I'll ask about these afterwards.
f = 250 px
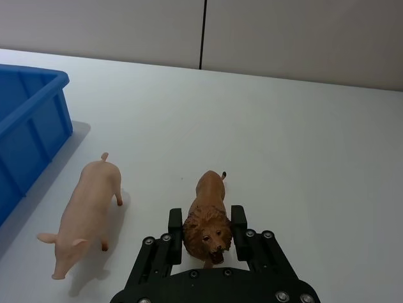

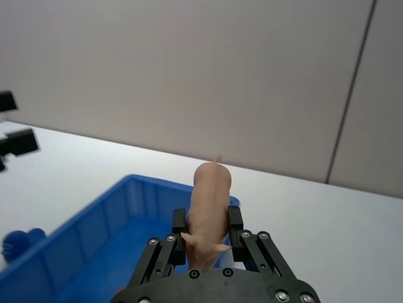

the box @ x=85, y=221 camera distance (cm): 30.8
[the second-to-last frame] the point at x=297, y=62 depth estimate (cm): 46.6
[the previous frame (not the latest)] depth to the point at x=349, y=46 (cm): 43.7
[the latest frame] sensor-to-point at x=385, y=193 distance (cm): 47.6
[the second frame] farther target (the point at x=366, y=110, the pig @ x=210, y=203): point at x=366, y=110
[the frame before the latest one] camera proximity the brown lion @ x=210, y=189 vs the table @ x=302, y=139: brown lion
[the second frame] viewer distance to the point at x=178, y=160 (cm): 58.9
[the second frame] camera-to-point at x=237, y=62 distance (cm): 48.7
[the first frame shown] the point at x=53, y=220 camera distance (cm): 21.5
